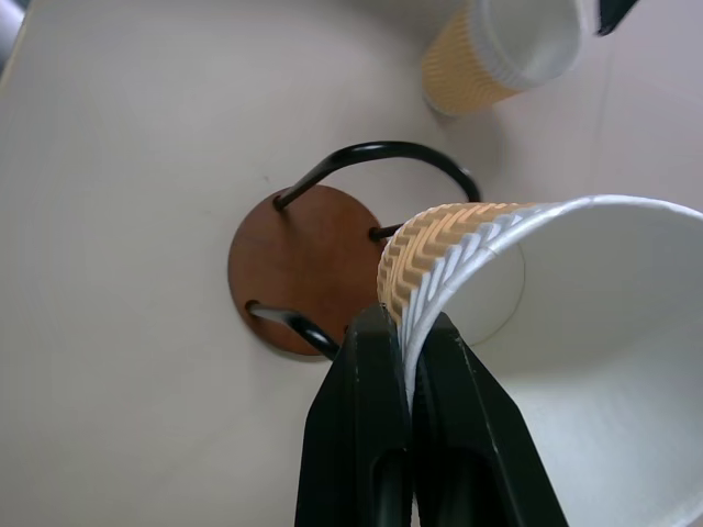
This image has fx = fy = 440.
The estimated depth of the spot at pixel [207, 294] from the camera is 256 millimeters.
The camera sees the spot at pixel [590, 144] at a depth of 399 millimeters.
From the camera's viewpoint, the farther of the spot at pixel [286, 287] and the spot at pixel [523, 328] is the spot at pixel [286, 287].
Seen from the camera, the spot at pixel [446, 381] lies at a depth of 65 millimeters.
Along the camera's viewing axis, the spot at pixel [259, 171] is 270 millimeters out.
